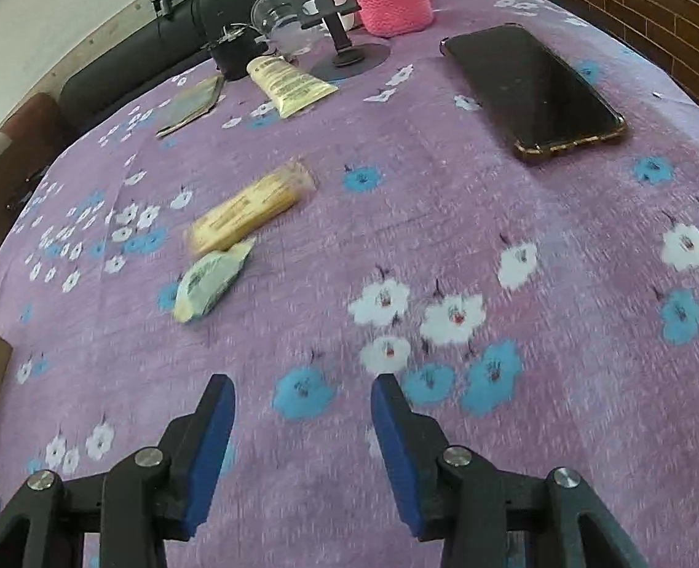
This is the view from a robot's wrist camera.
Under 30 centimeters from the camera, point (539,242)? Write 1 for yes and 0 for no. 1
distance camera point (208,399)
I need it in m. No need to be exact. 0.10 meters
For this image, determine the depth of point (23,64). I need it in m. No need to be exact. 1.11 meters
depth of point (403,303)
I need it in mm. 161 millimeters
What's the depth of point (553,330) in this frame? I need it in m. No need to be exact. 0.13 meters
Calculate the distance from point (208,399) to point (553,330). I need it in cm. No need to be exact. 12 centimeters
